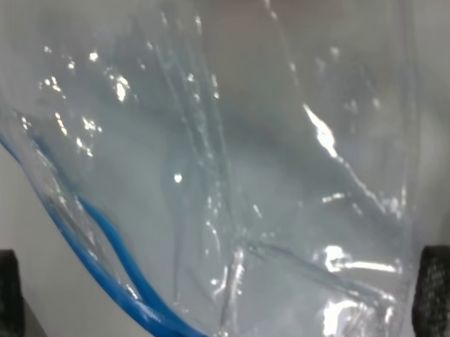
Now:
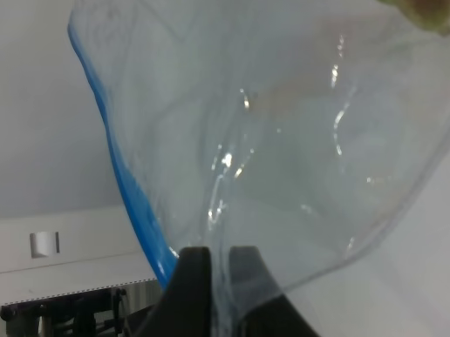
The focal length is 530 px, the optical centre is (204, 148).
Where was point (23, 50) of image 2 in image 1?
out of view
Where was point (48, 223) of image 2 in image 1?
out of view
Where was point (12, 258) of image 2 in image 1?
out of view
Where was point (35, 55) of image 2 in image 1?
out of view
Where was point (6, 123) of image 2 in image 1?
out of view
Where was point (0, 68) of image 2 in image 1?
out of view
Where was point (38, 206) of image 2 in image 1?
out of view
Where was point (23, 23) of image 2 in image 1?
out of view
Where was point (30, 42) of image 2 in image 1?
out of view
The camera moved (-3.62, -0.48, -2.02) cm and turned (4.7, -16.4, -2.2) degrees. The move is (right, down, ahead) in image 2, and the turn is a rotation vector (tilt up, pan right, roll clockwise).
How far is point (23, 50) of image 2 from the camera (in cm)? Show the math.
Same point in image 1: out of view, so can't triangulate
Estimated depth: about 70.0 cm
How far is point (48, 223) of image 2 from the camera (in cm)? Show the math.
Same point in image 1: out of view, so can't triangulate
Estimated depth: about 138.2 cm
